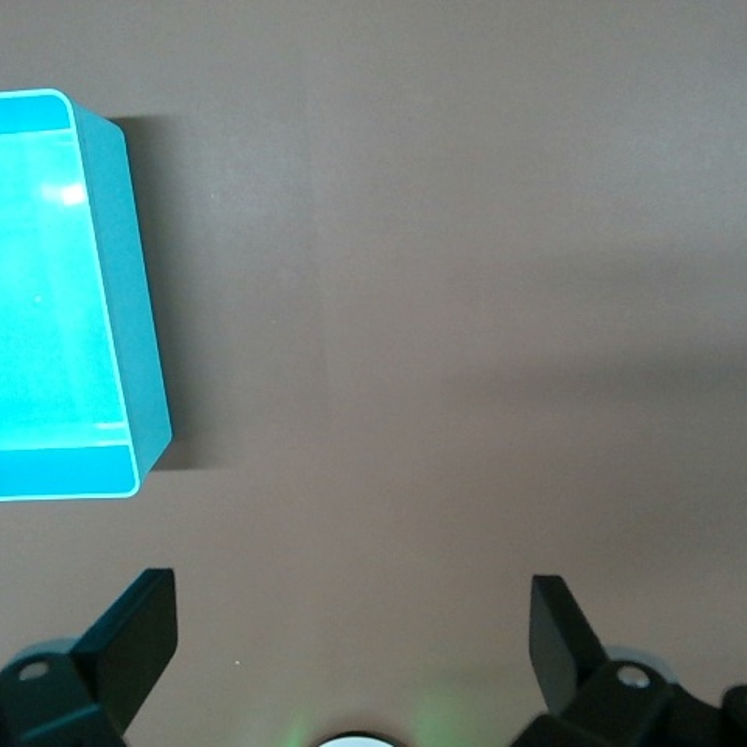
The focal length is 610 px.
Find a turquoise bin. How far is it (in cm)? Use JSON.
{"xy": [25, 377], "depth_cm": 59.4}
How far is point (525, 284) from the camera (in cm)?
55.2
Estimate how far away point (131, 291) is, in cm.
53.5
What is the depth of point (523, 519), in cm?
61.6
